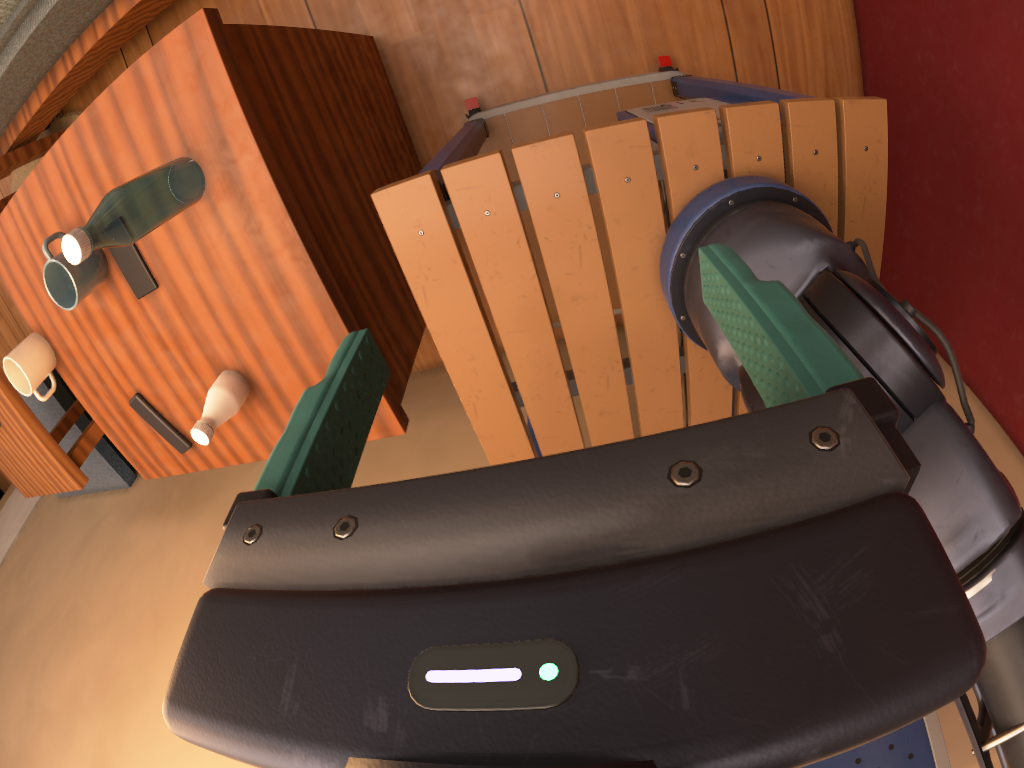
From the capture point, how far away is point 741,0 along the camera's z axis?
83.3cm

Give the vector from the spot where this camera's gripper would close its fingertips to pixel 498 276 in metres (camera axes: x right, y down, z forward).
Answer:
(-0.021, -0.088, 0.330)

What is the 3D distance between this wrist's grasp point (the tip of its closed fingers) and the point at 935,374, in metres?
0.269

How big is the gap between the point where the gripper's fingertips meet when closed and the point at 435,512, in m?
0.097

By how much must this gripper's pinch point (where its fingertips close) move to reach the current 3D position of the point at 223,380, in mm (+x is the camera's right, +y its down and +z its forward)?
(-461, 18, 494)

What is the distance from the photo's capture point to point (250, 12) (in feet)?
2.814

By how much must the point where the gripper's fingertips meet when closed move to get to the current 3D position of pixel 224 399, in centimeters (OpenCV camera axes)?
(-44.7, 4.7, 47.7)

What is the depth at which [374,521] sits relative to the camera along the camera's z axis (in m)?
0.067

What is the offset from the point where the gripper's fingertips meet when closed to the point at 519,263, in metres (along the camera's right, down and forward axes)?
(0.001, -0.100, 0.320)

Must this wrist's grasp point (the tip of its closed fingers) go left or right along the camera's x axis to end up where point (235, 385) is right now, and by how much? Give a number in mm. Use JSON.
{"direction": "left", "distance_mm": 442}

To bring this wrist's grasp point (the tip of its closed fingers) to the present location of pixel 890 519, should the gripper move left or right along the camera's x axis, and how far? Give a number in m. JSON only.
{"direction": "right", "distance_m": 0.037}

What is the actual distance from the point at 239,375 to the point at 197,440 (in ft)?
0.424

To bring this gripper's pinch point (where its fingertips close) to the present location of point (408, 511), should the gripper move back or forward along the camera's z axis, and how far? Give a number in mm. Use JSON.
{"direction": "back", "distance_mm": 84}

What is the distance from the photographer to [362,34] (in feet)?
3.075

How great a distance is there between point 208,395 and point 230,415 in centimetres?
4.8

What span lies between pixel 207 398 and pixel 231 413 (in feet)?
0.151

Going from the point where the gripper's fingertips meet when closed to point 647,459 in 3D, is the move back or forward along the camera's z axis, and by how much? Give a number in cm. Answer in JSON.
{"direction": "back", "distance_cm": 8.9}

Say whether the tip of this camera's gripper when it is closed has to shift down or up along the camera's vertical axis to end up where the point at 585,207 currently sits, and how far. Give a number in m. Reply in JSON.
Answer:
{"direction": "up", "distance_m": 0.148}

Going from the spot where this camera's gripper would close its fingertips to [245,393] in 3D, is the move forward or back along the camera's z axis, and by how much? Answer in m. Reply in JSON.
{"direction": "forward", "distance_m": 0.523}

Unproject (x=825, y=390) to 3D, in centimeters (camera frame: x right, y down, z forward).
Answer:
(5.9, 0.1, 7.5)
